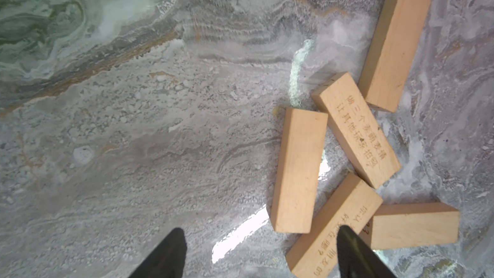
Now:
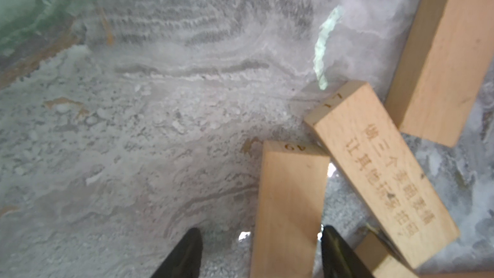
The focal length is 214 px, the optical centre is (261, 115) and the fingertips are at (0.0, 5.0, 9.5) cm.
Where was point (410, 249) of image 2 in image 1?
[373, 175]
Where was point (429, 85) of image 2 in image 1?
[380, 76]
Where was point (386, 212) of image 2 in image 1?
[359, 150]
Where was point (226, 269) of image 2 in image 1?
[256, 198]
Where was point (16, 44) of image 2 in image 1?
[137, 35]
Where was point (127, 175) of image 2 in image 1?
[197, 126]
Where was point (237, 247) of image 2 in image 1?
[265, 181]
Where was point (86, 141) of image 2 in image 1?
[173, 101]
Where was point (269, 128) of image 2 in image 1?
[289, 100]
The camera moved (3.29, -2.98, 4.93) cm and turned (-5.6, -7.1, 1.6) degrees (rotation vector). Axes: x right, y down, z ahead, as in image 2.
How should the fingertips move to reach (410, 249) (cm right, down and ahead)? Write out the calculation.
Same point in image 1: (373, 175)
Lens distortion: small
Without the rotation = (373, 175) rotated by (5.6, 7.1, -1.6) degrees = (408, 153)
Shift in y = 153 - 249 = -96 px
Pixels from centre = 153 - 115 = 38 px
Depth = (focal length · move down - pixels from centre · move ahead) / shift = (214 · (-2.98) - 38 · 4.93) / (-96) = (-637.72 - 187.34) / (-96) = -825.06 / (-96) = 8.6 cm
Right of the camera ≈ 6.0 cm
Down from the camera ≈ 5.1 cm
Offset = (right, down, depth) - fingertips = (6.0, 5.1, 8.6) - (0.0, 5.0, 9.5) = (6.0, 0.1, -0.9) cm
If I closed now, would that point be between the fingertips? no
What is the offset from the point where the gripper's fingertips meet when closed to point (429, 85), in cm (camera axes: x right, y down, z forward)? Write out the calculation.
Same point in image 1: (380, 76)
Lens distortion: small
Without the rotation = (380, 76) rotated by (5.6, 7.1, -1.6) degrees = (420, 46)
Shift in y = 46 - 85 = -39 px
Pixels from centre = 46 - 115 = -69 px
Depth = (focal length · move down - pixels from centre · move ahead) / shift = (214 · (-2.98) - (-69) · 4.93) / (-39) = (-637.72 - (-340.17)) / (-39) = -297.55 / (-39) = 7.6 cm
Right of the camera = (x - centre x) · depth / focal length = (429 - 261) · 7.6 / 214 = 6.0 cm
Down from the camera = (y - centre y) · depth / focal length = (85 - 115) · 7.6 / 214 = -1.1 cm
Offset = (right, down, depth) - fingertips = (6.0, -1.1, 7.6) - (0.0, 5.0, 9.5) = (6.0, -6.1, -1.9) cm
If I closed now, would that point be between the fingertips? no
